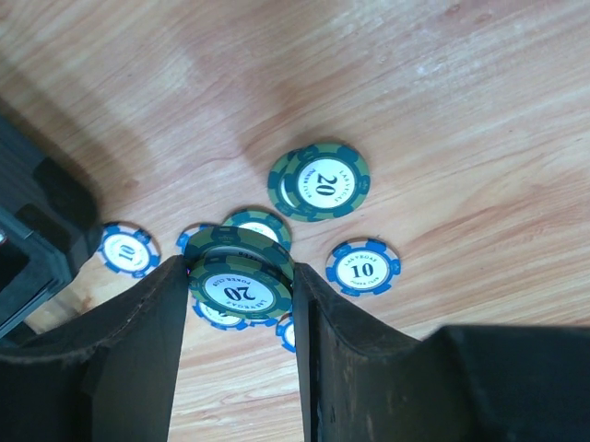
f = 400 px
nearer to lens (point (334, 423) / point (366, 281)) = point (334, 423)
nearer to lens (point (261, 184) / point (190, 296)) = point (261, 184)
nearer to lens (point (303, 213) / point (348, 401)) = point (348, 401)
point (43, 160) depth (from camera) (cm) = 18
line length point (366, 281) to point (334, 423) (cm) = 15
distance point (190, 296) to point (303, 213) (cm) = 10
